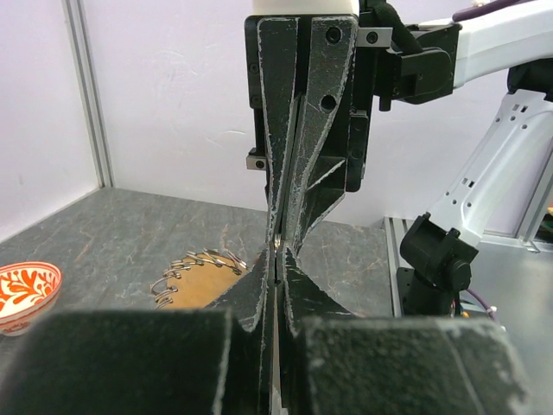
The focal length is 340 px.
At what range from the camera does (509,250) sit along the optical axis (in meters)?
0.693

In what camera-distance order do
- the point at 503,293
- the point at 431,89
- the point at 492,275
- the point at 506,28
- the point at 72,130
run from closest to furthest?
the point at 431,89 → the point at 506,28 → the point at 503,293 → the point at 492,275 → the point at 72,130

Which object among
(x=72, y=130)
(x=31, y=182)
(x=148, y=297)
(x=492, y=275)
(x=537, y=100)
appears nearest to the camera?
(x=537, y=100)

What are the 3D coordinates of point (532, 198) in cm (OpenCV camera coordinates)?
(52.2, -2.1, 69.6)

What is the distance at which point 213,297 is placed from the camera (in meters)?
0.157

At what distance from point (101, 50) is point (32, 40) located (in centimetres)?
13.5

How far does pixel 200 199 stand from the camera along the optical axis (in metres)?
0.874

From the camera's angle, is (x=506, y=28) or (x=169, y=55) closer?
(x=506, y=28)

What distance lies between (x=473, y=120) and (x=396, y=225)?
26.5 cm

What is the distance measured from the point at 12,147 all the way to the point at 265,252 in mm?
738

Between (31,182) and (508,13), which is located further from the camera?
(31,182)

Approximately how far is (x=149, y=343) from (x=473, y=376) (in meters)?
0.030

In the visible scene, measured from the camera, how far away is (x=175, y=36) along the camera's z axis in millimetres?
715

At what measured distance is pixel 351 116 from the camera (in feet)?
0.644

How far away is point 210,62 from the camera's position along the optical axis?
723 millimetres

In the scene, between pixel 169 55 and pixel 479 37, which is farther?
pixel 169 55

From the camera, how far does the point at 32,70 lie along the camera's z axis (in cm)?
66.2

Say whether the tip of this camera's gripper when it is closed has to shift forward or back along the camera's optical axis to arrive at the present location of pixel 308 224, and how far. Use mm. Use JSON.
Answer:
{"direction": "forward", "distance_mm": 36}

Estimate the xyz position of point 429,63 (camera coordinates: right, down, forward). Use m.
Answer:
(0.113, -0.111, 0.256)

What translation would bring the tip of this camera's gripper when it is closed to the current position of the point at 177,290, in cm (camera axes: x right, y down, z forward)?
(-4.8, 2.1, 1.2)

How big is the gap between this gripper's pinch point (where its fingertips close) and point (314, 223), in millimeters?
48

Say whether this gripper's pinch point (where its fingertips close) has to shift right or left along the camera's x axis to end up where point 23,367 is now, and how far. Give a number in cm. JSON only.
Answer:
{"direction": "left", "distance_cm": 2.2}

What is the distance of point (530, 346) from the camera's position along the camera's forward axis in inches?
18.45

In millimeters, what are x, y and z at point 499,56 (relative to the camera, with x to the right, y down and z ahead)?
(204, -142, 313)

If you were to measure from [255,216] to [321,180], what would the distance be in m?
0.570

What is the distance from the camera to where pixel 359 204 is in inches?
31.31

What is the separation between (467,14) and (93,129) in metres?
0.823
